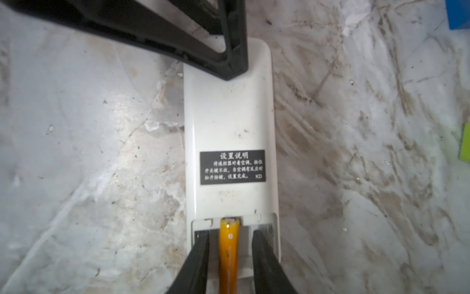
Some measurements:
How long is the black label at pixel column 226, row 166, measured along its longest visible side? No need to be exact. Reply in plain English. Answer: The object referred to as the black label at pixel column 226, row 166 is roughly 36 mm long.
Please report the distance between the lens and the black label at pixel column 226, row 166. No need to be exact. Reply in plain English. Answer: The distance from the camera to the black label at pixel column 226, row 166 is 91 mm.
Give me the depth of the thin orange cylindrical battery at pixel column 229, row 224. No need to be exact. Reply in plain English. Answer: Measured from the camera, the thin orange cylindrical battery at pixel column 229, row 224 is 88 mm away.
